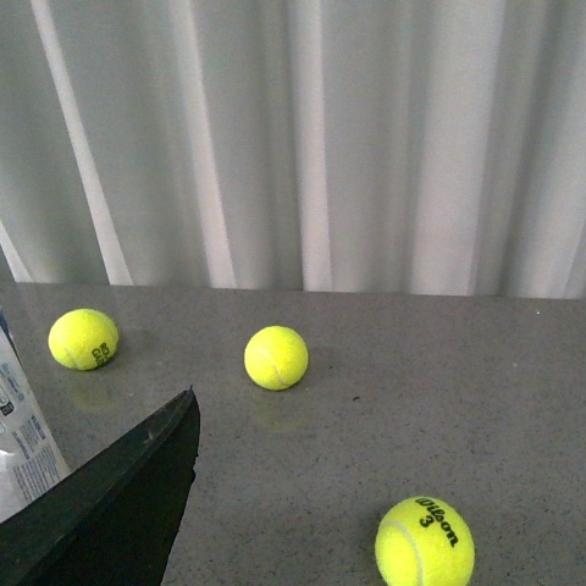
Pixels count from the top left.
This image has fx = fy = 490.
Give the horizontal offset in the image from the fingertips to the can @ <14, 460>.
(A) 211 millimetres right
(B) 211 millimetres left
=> B
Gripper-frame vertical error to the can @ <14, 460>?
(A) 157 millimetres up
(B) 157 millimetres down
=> B
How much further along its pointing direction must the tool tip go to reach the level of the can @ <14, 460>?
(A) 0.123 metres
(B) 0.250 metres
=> A
